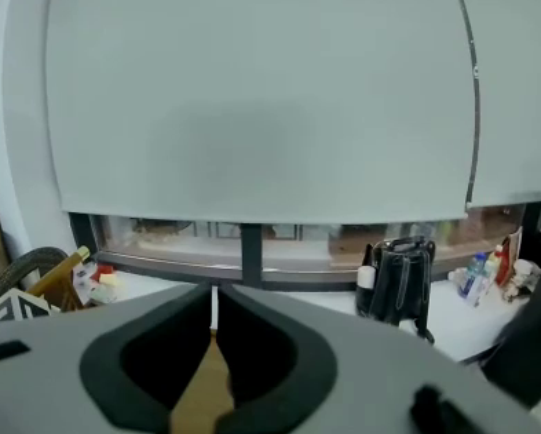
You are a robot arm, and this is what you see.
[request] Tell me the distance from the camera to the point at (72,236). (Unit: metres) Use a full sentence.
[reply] The point at (72,236) is at a depth of 0.765 meters.
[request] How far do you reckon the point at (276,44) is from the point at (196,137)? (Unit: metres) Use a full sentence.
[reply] Going straight from the point at (276,44) to the point at (196,137) covers 0.375 meters.
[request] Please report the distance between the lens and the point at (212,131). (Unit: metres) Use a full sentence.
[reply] In camera coordinates, the point at (212,131) has a depth of 0.585 meters.
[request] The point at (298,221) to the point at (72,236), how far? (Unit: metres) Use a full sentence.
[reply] Going straight from the point at (298,221) to the point at (72,236) covers 1.086 meters.
